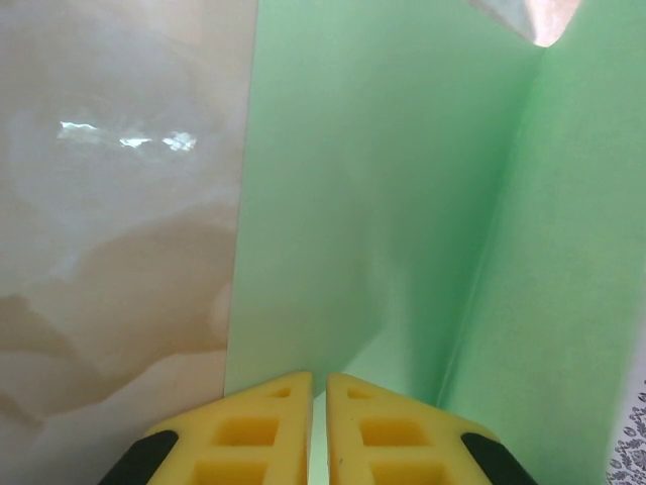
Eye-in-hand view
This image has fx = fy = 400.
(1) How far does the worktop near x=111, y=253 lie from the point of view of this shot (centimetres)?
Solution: 5.6 centimetres
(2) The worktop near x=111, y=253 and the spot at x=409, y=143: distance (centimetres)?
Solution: 6.7 centimetres
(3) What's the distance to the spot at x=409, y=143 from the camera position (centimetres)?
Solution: 9.3 centimetres
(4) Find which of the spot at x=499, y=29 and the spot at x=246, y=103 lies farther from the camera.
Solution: the spot at x=499, y=29
